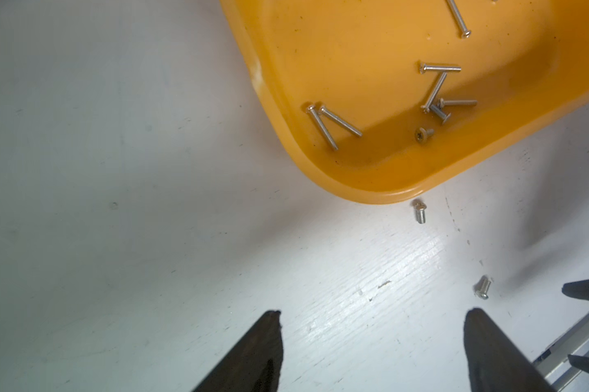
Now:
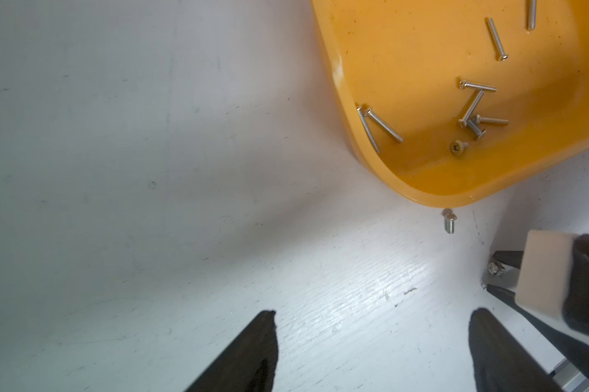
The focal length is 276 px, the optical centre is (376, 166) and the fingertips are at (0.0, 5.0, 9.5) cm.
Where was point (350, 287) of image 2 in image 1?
[321, 286]
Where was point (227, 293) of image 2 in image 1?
[199, 302]
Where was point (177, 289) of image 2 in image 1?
[150, 302]
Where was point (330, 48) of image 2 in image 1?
[246, 54]
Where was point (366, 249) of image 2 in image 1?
[335, 247]
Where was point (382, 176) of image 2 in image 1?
[316, 178]
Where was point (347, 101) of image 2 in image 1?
[270, 107]
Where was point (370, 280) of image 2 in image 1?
[341, 277]
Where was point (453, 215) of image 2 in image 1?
[423, 205]
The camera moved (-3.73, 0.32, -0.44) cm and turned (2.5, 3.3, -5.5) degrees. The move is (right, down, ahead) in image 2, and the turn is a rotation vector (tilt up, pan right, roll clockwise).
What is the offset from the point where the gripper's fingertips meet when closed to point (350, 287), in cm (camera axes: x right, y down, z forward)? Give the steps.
Same point in image 1: (321, 286)
Lens distortion: small
Corrected for the turn = (321, 286) rotated by (-2.5, -3.3, 5.5) degrees = (291, 296)
Shift in x = 291 - 350 = -59 px
Pixels from centre = 291 - 376 = -85 px
Depth = (focal length · move right - pixels from centre · move ahead) / shift = (276 · (-3.73) - (-85) · (-0.44)) / (-59) = (-1029.48 - 37.4) / (-59) = -1066.88 / (-59) = 18.1 cm
Right of the camera ≈ -1.7 cm
Down from the camera ≈ 7.5 cm
From the fingertips = (right, down, depth) - fingertips = (-1.7, 7.5, 18.1) - (0.0, 5.0, 9.5) = (-1.7, 2.5, 8.6) cm
If I closed now, would that point be between the fingertips? no
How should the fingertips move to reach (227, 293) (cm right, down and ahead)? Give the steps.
Same point in image 1: (199, 302)
Lens distortion: small
Corrected for the turn = (199, 302) rotated by (-2.5, -3.3, 5.5) degrees = (158, 304)
Shift in x = 158 - 227 = -69 px
Pixels from centre = 158 - 376 = -218 px
Depth = (focal length · move right - pixels from centre · move ahead) / shift = (276 · (-3.73) - (-218) · (-0.44)) / (-69) = (-1029.48 - 95.92) / (-69) = -1125.4 / (-69) = 16.3 cm
Right of the camera ≈ -8.7 cm
Down from the camera ≈ 7.1 cm
From the fingertips = (right, down, depth) - fingertips = (-8.7, 7.1, 16.3) - (0.0, 5.0, 9.5) = (-8.7, 2.1, 6.8) cm
If I closed now, would that point be between the fingertips? no
